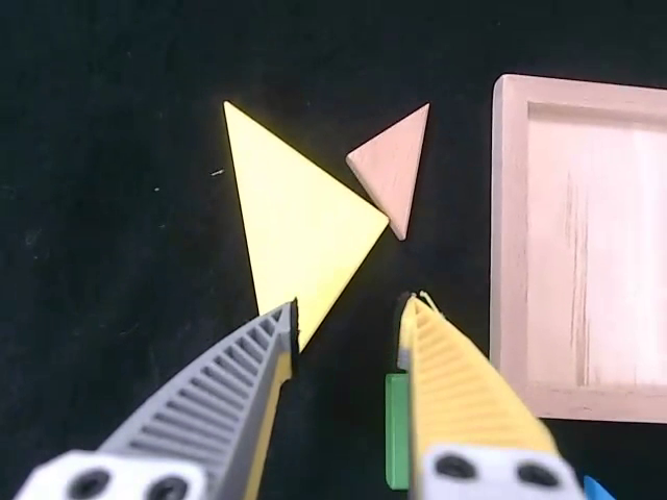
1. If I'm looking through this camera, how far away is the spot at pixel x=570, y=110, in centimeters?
Roughly 17.4 centimeters
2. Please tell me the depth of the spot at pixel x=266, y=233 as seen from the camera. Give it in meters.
Roughly 0.158 meters
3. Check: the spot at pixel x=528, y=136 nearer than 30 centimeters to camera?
Yes
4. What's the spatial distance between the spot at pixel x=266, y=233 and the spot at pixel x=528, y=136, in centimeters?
Roughly 10.1 centimeters
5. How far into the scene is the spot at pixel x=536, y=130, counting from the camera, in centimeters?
Roughly 17.2 centimeters
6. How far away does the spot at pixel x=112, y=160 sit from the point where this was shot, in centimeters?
Roughly 15.8 centimeters
